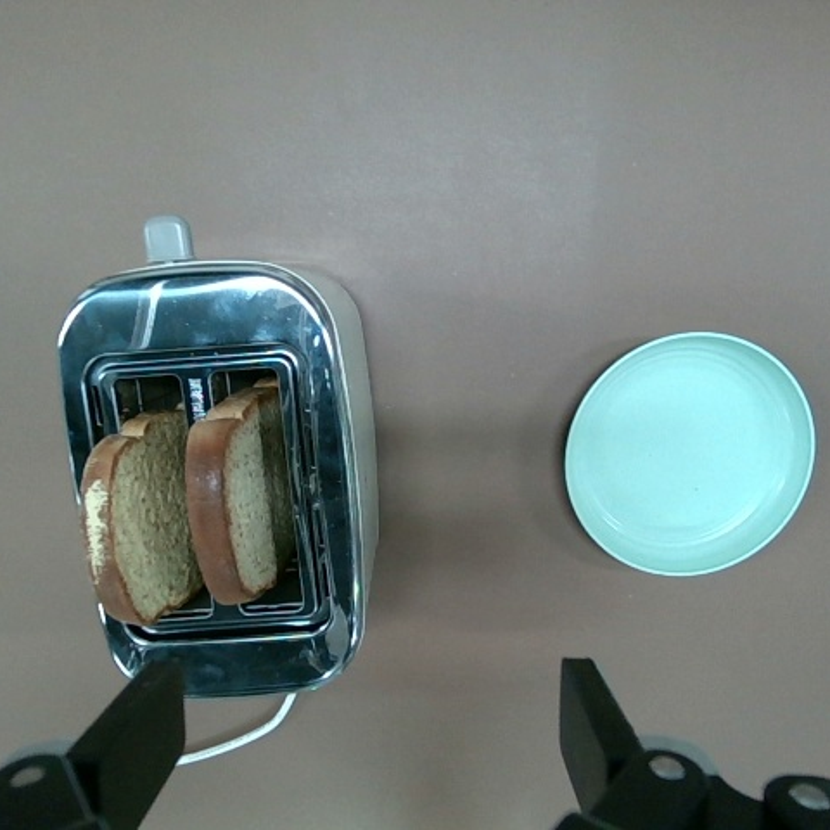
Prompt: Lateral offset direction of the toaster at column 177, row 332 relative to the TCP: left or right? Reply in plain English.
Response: The toaster at column 177, row 332? left.

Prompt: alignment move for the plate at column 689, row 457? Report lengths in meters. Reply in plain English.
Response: Just 0.233 meters to the right and 0.001 meters up.

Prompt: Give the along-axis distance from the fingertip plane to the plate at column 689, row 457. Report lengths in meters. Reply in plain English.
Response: About 0.382 meters.

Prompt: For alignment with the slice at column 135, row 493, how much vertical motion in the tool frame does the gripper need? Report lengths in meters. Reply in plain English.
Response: That's 0.011 meters up, gripper frame.

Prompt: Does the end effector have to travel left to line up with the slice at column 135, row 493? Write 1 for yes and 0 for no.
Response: 1

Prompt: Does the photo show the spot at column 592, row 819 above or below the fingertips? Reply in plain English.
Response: In the photo, the spot at column 592, row 819 is below the fingertips.

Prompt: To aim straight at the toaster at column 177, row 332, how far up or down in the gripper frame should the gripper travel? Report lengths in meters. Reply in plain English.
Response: Estimate: 0.092 meters up.

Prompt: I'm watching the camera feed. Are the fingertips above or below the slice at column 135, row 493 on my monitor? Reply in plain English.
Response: In the camera image, the fingertips are below the slice at column 135, row 493.

